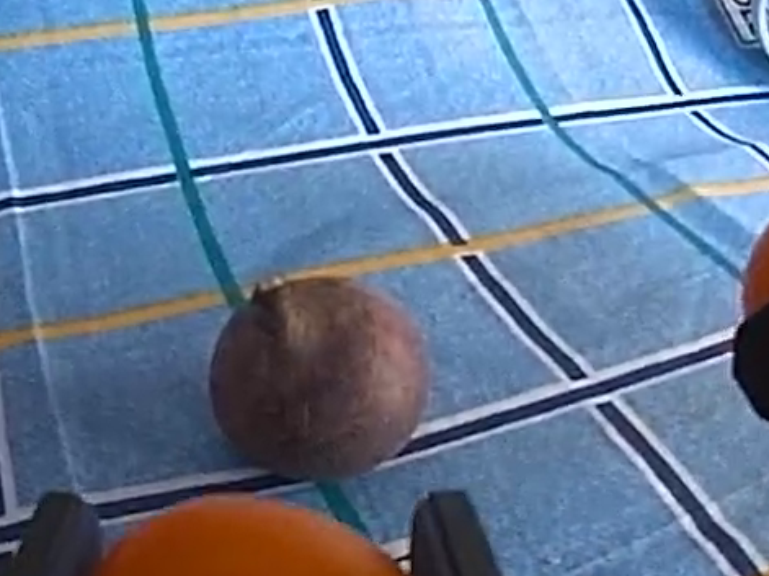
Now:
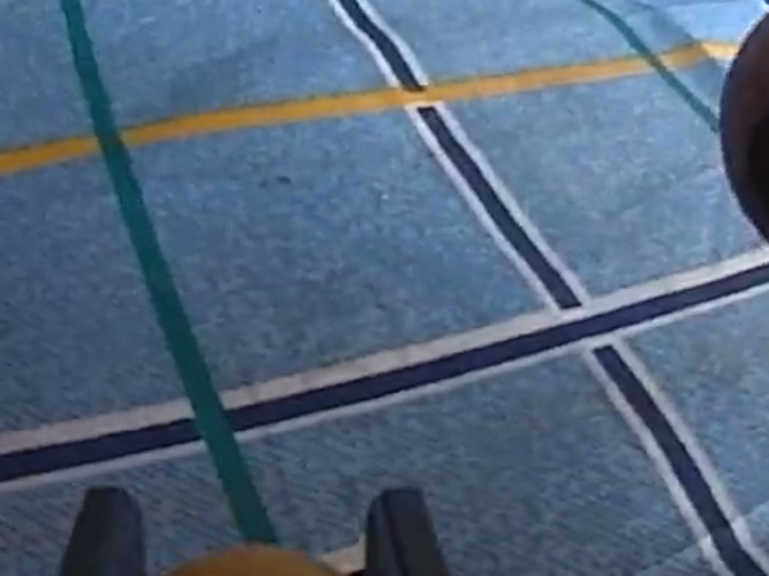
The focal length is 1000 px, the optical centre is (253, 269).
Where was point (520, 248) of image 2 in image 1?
[540, 344]
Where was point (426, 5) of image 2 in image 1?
[469, 182]
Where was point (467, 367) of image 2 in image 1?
[501, 422]
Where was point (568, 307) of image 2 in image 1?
[577, 378]
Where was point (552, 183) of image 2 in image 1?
[566, 299]
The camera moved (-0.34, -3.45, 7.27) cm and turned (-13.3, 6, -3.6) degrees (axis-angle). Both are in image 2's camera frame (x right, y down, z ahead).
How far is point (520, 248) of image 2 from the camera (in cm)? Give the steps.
In image 1: (540, 344)
Lens distortion: too large to triangulate
Depth ≈ 20.6 cm
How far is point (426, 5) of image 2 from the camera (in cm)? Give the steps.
In image 1: (469, 182)
Lens distortion: too large to triangulate
Depth ≈ 27.9 cm
